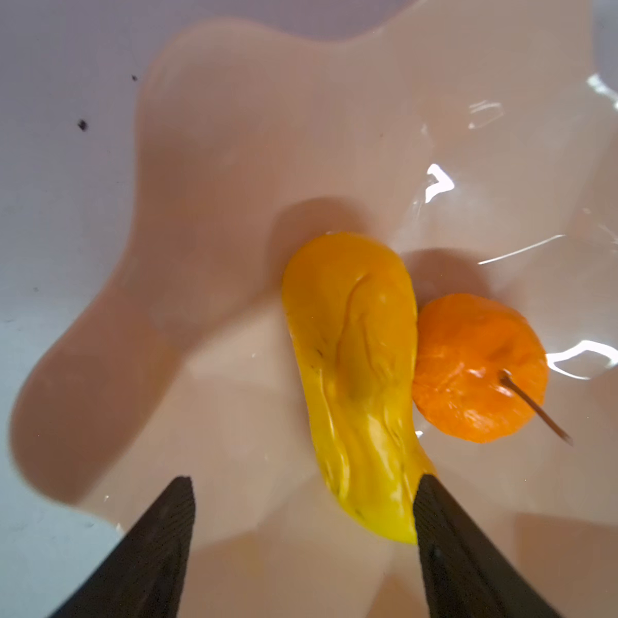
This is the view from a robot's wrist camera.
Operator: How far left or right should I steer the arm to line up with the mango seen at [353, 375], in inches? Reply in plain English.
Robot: About 0.8 inches to the right, I think.
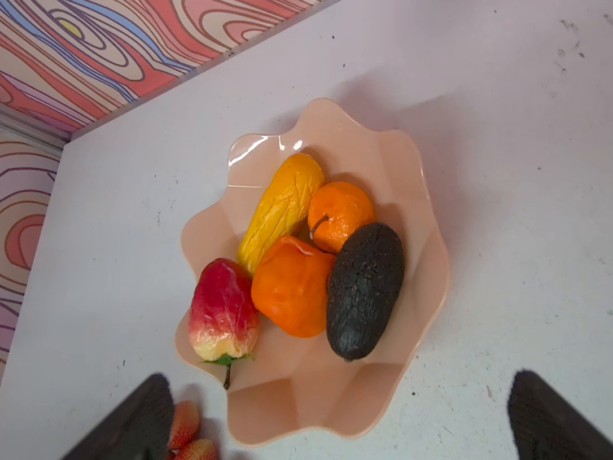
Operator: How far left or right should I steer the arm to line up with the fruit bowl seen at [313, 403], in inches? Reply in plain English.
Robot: About 0.6 inches to the left, I think.
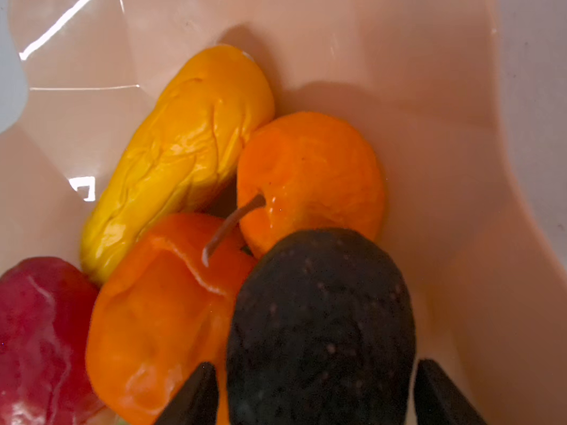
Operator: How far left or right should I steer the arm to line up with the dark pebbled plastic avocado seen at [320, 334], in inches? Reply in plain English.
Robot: About 0.1 inches to the right, I think.
